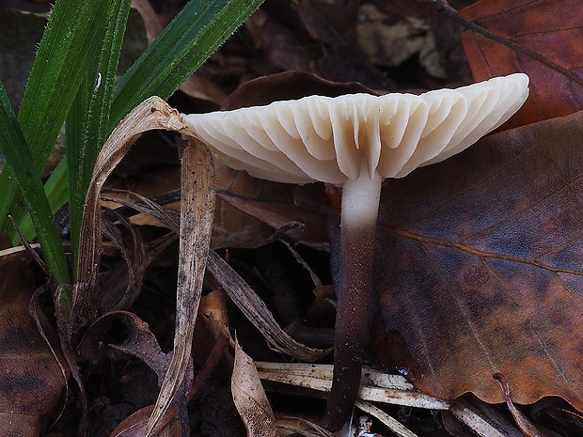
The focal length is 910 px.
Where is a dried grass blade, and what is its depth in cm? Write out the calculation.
Position in the image: (259, 311)
Opposite edges: (209, 254), (307, 360)
Size in the image = sqrt((307 - 209)^2 + (360 - 254)^2) = 144 px
Real size ≈ 2.0 cm
Depth = focal length * real size / size in the image = 910 * 2.0 / 144 = 12.6 cm
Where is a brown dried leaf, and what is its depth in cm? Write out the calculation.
Position in the image: (92, 210)
Opposite edges: (71, 328), (152, 97)
Size in the image = sqrt((152 - 71)^2 + (328 - 97)^2) = 245 px
Real size ≈ 3.1 cm
Depth = focal length * real size / size in the image = 910 * 3.1 / 245 = 11.5 cm
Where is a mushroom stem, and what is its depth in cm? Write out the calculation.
Position in the image: (354, 293)
Opposite edges: (338, 429), (365, 171)
Size in the image = sqrt((365 - 338)^2 + (429 - 171)^2) = 259 px
Real size ≈ 3.6 cm
Depth = focal length * real size / size in the image = 910 * 3.6 / 259 = 12.6 cm
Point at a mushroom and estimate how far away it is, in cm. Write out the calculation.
Position in the image: (359, 169)
Opposite edges: (325, 426), (393, 96)
Size in the image = sqrt((393 - 325)^2 + (426 - 96)^2) = 337 px
Real size ≈ 4.4 cm
Depth = focal length * real size / size in the image = 910 * 4.4 / 337 = 11.9 cm
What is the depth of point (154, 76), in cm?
12.6
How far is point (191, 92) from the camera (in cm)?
16.6
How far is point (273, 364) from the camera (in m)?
0.13
